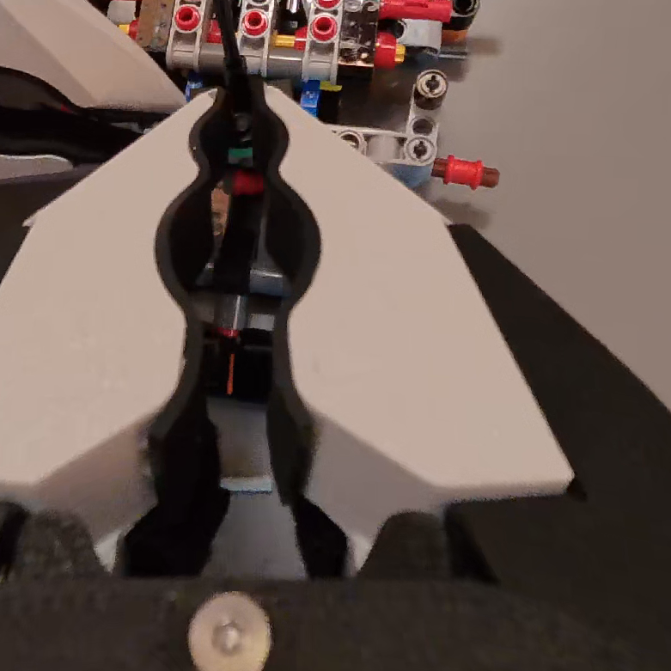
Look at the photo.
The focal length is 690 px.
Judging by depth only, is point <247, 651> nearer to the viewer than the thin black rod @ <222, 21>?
yes
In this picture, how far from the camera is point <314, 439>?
0.075 metres
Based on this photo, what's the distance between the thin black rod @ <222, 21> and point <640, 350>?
0.125 metres
